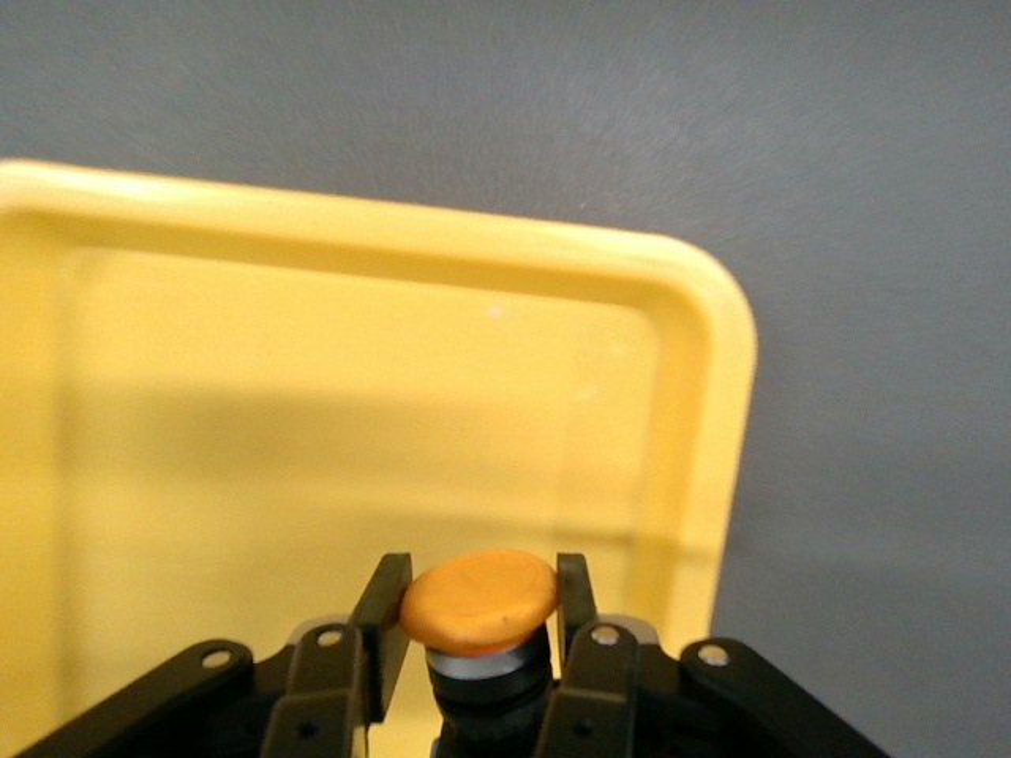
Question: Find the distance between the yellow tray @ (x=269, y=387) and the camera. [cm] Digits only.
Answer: 22.5

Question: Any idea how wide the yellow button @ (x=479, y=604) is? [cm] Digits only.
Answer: 3.6

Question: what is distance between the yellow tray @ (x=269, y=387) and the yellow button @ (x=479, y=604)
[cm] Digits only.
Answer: 13.1

